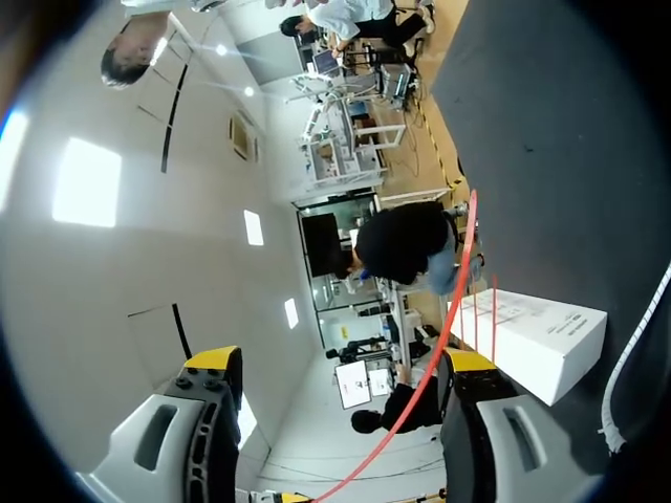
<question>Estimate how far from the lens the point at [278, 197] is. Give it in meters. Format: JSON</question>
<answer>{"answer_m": 4.80}</answer>
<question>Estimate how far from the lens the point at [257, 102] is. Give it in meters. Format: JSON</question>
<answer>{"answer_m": 4.08}</answer>
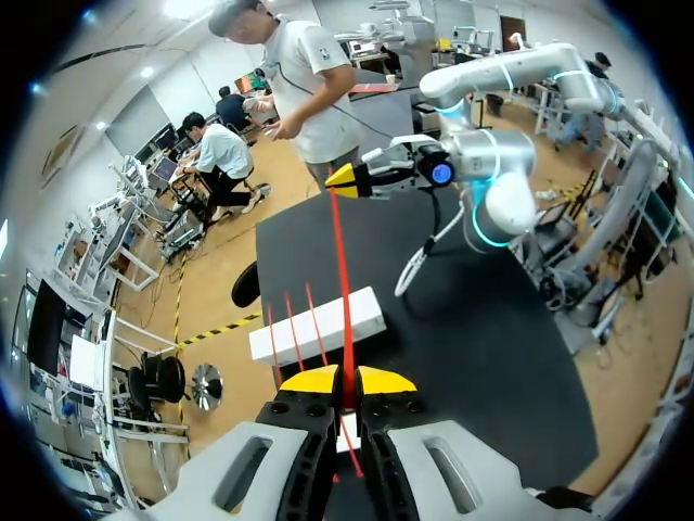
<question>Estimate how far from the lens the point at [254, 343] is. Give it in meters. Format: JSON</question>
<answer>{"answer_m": 0.43}</answer>
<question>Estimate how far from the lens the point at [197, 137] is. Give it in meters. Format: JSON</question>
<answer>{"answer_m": 1.43}</answer>
